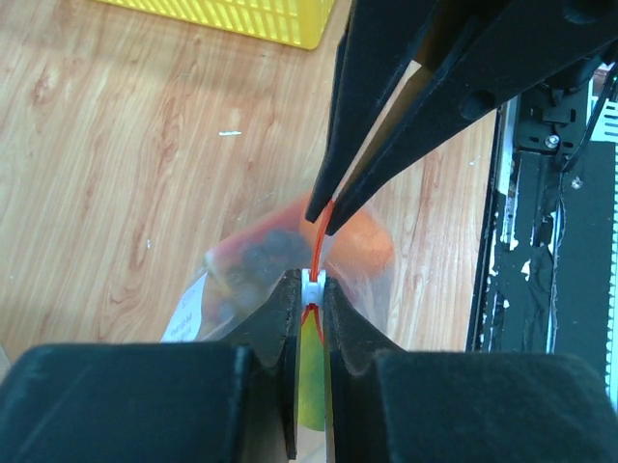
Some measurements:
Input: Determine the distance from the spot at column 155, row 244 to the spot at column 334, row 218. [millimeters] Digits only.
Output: 326
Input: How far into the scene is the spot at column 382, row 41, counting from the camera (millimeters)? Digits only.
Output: 92
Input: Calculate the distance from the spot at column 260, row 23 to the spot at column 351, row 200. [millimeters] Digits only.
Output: 363
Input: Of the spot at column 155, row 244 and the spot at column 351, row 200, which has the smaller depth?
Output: spot at column 351, row 200
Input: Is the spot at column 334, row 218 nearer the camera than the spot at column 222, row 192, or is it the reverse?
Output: spot at column 334, row 218
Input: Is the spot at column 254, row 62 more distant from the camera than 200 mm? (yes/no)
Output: yes
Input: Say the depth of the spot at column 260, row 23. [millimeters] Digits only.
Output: 414
